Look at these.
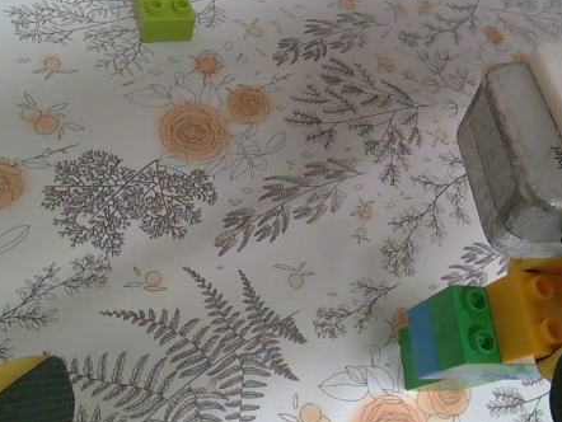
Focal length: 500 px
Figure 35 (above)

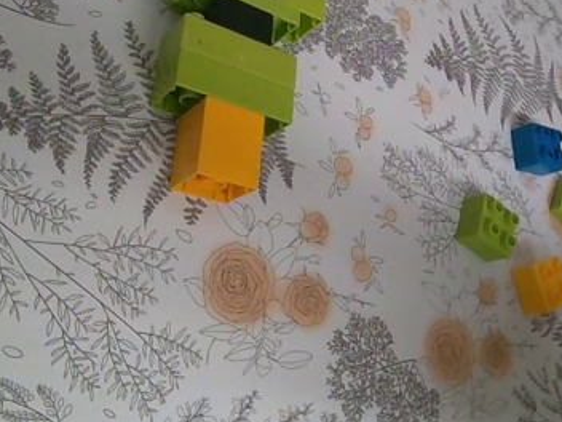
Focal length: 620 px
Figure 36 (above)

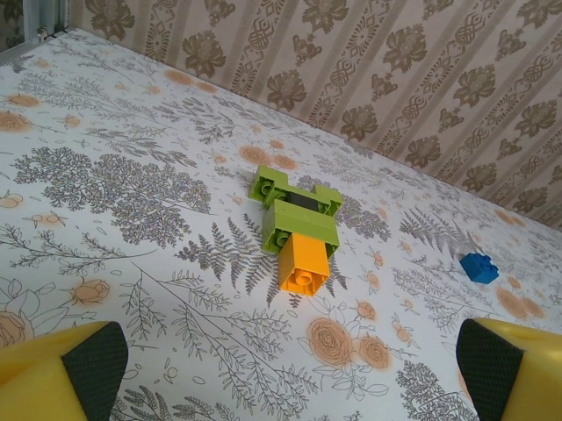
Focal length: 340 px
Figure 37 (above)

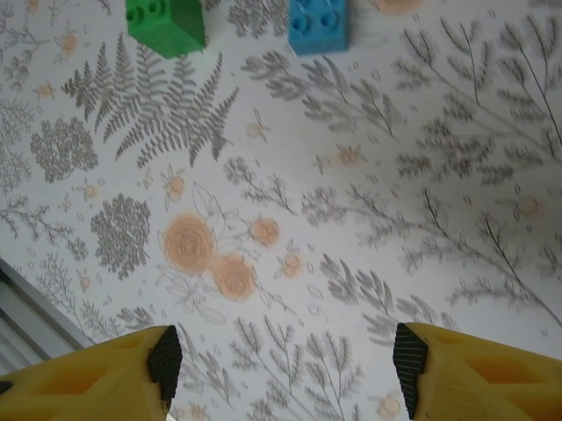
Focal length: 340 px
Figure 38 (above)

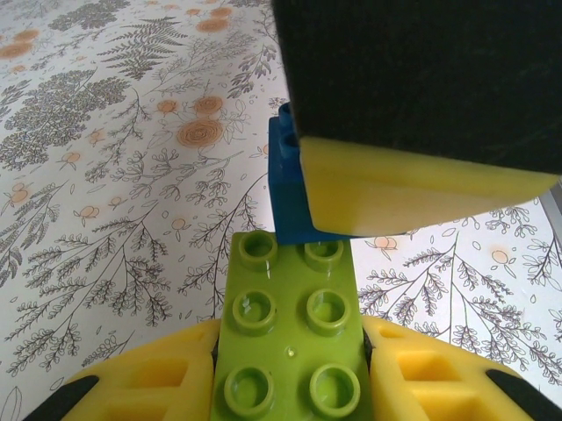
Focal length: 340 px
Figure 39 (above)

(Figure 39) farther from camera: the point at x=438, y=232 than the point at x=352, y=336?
yes
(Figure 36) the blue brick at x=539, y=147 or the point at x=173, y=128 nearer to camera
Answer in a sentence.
Of the blue brick at x=539, y=147 and the point at x=173, y=128, the shallower in depth is the point at x=173, y=128.
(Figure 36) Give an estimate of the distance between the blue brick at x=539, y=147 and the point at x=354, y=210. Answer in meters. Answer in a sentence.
The segment joining the blue brick at x=539, y=147 and the point at x=354, y=210 has a length of 0.172 m.
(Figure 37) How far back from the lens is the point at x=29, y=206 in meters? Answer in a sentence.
The estimated depth of the point at x=29, y=206 from the camera is 0.242 m.
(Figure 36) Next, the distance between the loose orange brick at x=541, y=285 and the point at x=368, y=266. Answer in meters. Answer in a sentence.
The distance from the loose orange brick at x=541, y=285 to the point at x=368, y=266 is 0.134 m.
